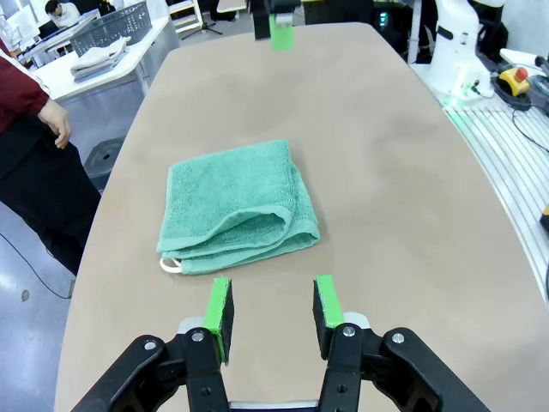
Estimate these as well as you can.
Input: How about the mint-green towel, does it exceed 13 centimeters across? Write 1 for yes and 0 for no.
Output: 1
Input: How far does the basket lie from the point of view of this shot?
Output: 88.9 centimeters
